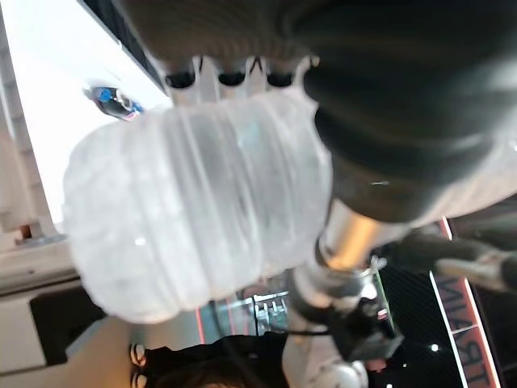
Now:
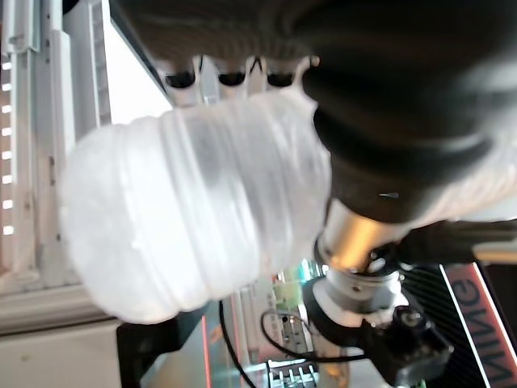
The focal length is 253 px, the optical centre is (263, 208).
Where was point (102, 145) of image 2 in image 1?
moved
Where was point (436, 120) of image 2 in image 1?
on the gripper
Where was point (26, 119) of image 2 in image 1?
out of view
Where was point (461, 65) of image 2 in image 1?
on the gripper
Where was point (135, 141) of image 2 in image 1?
moved
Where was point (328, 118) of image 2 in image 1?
on the gripper
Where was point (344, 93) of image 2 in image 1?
on the gripper
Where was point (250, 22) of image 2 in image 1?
on the gripper
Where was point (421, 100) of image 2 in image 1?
on the gripper
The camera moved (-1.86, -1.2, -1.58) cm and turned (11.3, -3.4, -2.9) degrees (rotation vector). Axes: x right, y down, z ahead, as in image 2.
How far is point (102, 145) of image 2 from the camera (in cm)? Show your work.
Same point in image 1: it moved, so can't triangulate
Depth by eye: about 9.2 cm
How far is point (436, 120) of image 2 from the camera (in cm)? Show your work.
Same point in image 1: it moves with the camera, so can't triangulate
Depth by eye: about 4.8 cm
